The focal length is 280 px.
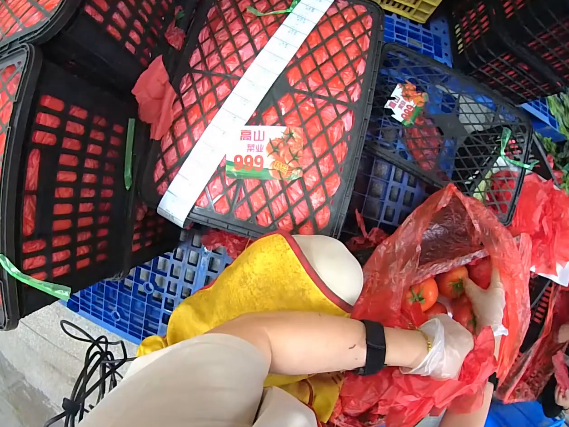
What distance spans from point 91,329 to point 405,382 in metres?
1.15

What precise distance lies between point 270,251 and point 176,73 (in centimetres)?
34.4

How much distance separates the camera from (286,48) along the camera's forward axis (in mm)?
418

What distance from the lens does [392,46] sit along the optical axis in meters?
0.64

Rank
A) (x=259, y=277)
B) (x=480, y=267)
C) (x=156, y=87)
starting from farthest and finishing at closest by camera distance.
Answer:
(x=480, y=267) > (x=156, y=87) > (x=259, y=277)

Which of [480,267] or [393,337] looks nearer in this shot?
[393,337]

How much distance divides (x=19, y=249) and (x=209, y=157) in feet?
1.01

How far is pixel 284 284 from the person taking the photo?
30.8cm

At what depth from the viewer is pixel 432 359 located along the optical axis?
24.4 cm

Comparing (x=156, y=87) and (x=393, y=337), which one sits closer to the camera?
(x=393, y=337)

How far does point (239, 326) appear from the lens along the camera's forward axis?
0.862 ft

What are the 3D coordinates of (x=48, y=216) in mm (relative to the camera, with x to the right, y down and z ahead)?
(-285, 1, 251)

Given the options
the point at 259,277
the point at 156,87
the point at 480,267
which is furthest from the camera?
the point at 480,267

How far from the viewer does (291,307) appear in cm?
30.2

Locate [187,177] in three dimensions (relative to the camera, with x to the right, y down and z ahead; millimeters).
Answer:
(-152, -58, 422)

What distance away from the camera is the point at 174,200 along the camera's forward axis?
42.2cm

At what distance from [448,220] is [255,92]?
0.43 metres

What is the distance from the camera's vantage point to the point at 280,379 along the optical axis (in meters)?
0.38

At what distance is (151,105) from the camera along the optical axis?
0.41m

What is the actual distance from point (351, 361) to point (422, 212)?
0.29 metres

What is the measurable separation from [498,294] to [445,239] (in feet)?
0.53

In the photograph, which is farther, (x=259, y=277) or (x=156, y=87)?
(x=156, y=87)

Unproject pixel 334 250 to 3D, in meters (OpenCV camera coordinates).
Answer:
(0.061, 0.044, 0.329)
